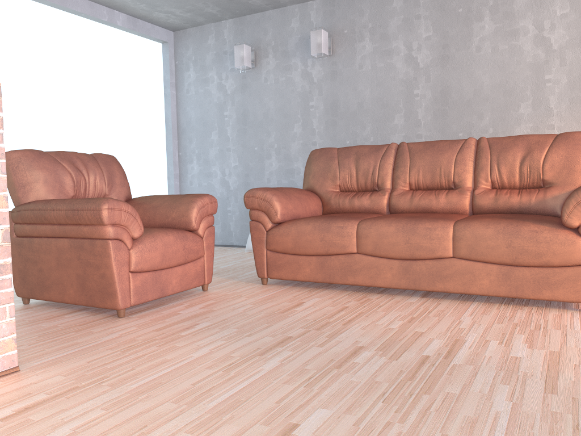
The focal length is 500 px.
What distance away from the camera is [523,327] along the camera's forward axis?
88.9 inches

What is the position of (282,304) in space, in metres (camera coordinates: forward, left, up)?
(2.83, 0.04, -0.48)

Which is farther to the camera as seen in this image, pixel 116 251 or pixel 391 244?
pixel 391 244

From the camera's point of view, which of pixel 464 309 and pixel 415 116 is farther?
pixel 415 116

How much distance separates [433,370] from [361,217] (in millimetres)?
1549

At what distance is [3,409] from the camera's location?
155cm

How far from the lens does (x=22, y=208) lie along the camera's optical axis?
276 centimetres

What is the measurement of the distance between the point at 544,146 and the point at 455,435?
95.6 inches

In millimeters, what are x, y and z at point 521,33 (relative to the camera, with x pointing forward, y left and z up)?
(4077, -1869, 1492)

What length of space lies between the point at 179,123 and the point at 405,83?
2.68m

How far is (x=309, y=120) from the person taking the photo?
5.05 meters

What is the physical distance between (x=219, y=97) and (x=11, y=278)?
159 inches

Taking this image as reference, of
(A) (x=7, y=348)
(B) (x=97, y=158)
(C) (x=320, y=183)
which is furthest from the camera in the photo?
(C) (x=320, y=183)

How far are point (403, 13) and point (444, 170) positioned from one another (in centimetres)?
187

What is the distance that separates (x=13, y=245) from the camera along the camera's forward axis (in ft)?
9.42

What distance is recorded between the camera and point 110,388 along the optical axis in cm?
169

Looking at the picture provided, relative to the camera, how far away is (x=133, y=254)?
2632mm

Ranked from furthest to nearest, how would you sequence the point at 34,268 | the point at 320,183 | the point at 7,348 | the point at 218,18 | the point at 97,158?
the point at 218,18 > the point at 320,183 > the point at 97,158 > the point at 34,268 > the point at 7,348

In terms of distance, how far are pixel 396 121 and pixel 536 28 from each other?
132 centimetres

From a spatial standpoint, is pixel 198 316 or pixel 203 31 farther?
pixel 203 31

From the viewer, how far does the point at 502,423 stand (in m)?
1.38

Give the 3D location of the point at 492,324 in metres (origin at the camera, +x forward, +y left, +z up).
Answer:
(2.33, -0.93, -0.49)

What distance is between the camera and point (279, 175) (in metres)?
5.26
